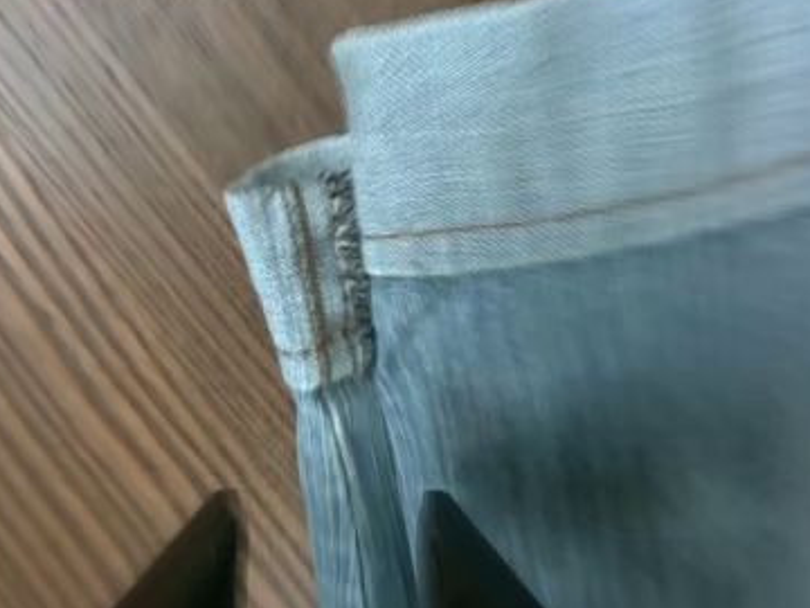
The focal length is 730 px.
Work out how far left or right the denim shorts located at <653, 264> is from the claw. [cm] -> Right by 5 centimeters
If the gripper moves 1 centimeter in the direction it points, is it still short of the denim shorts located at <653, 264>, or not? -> Yes
